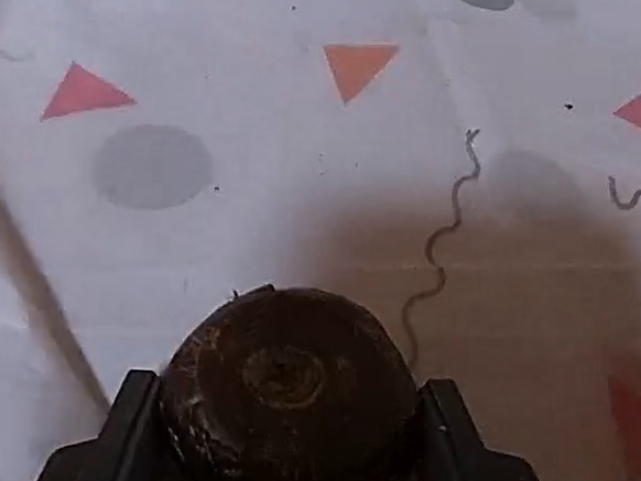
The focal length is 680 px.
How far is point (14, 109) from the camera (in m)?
0.178
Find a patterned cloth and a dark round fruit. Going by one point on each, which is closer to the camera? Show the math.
Patterned cloth: pixel (455, 70), depth ≈ 21.3 cm
Dark round fruit: pixel (290, 393), depth ≈ 10.5 cm
Compare the depths: 10.5 < 21.3
Closer: dark round fruit
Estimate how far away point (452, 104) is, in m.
0.201
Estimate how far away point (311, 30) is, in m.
0.220
